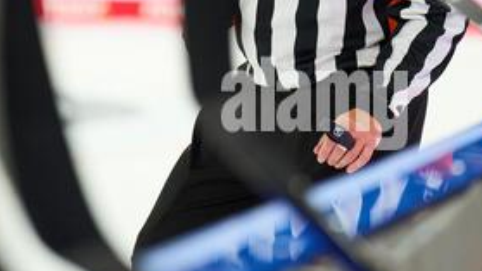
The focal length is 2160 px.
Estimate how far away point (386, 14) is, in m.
3.831
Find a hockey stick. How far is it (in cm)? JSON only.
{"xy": [256, 149], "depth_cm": 305.9}
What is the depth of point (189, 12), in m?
3.022
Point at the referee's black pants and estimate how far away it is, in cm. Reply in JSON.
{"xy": [227, 194], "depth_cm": 361.0}
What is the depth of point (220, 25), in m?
3.022
